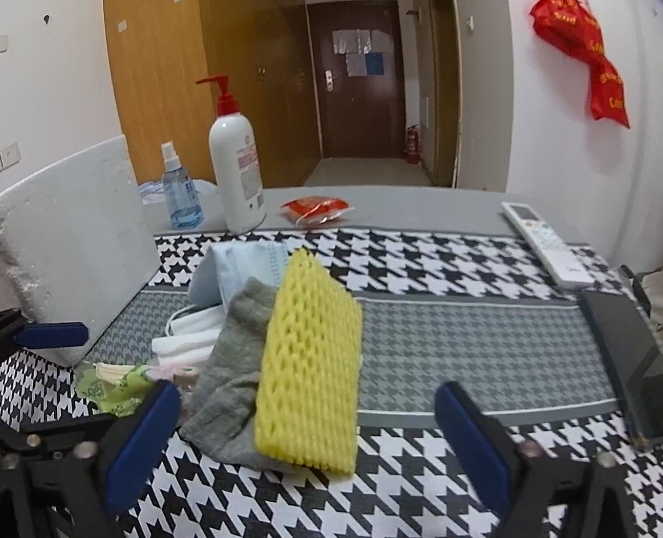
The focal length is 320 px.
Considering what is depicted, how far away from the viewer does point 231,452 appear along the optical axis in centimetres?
13.8

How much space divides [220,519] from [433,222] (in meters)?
0.368

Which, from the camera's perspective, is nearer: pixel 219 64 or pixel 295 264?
pixel 295 264

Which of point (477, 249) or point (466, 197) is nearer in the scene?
point (477, 249)

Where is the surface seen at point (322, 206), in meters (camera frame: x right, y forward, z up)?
(-0.010, 0.368, 0.074)

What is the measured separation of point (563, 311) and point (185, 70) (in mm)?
1574

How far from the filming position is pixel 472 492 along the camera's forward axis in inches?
4.64

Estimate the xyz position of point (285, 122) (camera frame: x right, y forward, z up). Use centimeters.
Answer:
(-34.4, 230.8, 118.3)

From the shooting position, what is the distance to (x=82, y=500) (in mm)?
37

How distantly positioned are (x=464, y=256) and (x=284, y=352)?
0.785 feet

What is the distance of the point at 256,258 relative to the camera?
0.643 feet

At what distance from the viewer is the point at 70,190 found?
0.187 metres

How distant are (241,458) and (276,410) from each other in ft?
0.175

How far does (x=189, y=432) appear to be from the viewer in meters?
0.141

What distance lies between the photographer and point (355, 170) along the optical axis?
3279 millimetres

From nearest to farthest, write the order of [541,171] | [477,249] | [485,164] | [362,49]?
1. [477,249]
2. [541,171]
3. [485,164]
4. [362,49]

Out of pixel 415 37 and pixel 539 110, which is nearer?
pixel 539 110

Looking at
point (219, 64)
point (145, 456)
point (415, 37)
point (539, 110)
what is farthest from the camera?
point (415, 37)

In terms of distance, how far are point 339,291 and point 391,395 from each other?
72mm

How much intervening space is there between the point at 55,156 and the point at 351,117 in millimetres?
3212

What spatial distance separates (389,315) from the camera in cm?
23.9

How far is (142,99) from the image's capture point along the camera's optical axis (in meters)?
1.202

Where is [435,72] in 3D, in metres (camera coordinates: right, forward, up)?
(0.905, 2.180, 1.671)
